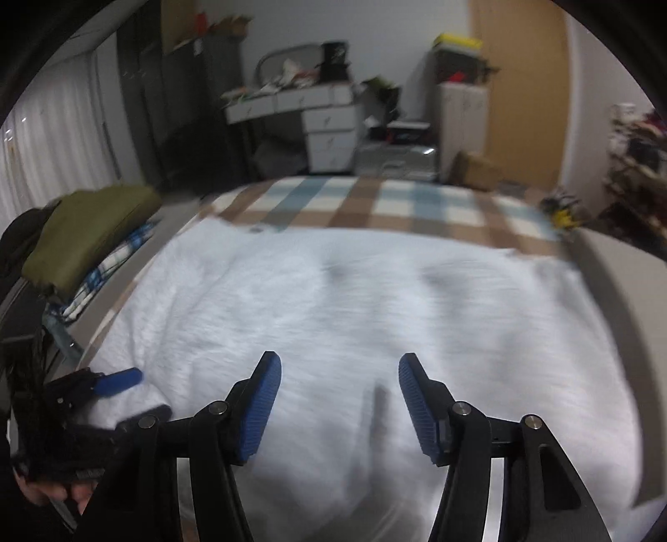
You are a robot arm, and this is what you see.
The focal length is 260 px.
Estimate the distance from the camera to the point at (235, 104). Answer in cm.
132.9 cm.
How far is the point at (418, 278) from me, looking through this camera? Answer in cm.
22.8 cm.
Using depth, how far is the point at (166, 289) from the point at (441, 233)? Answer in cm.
40.0 cm.
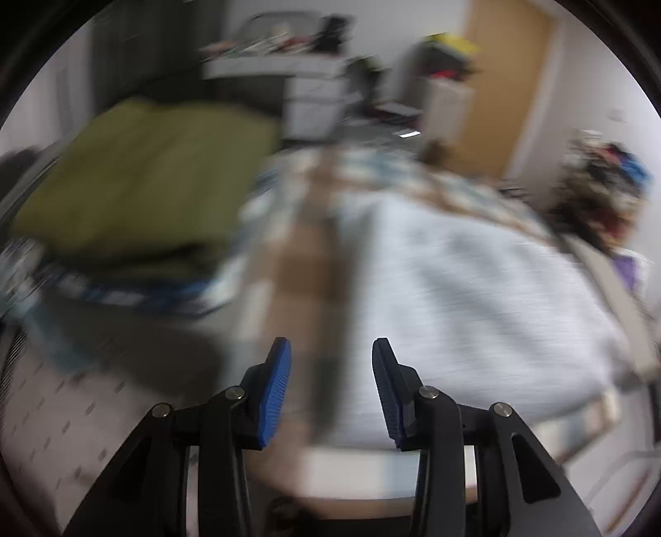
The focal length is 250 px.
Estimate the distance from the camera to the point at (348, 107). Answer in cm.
130.8 cm.
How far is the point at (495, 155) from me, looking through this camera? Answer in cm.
180.8 cm.
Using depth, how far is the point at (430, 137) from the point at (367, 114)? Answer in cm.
46.0 cm.
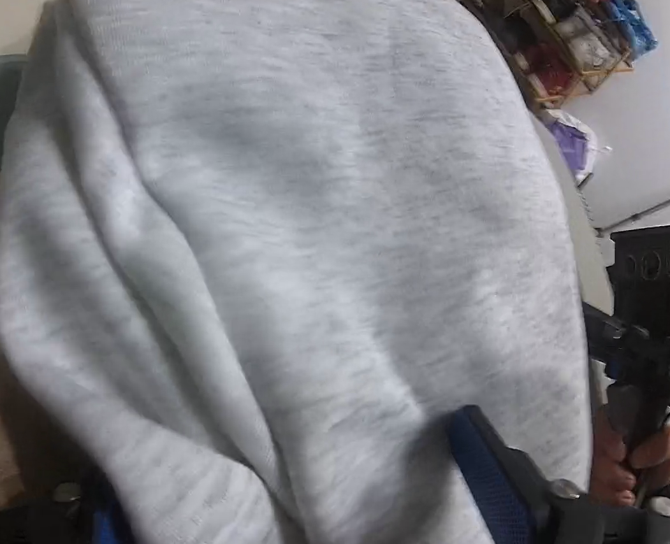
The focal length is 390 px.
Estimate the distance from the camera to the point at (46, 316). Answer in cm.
8.0 cm.
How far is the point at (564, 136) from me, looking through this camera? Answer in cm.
122.1 cm.
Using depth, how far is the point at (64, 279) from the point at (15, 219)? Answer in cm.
2.4 cm.
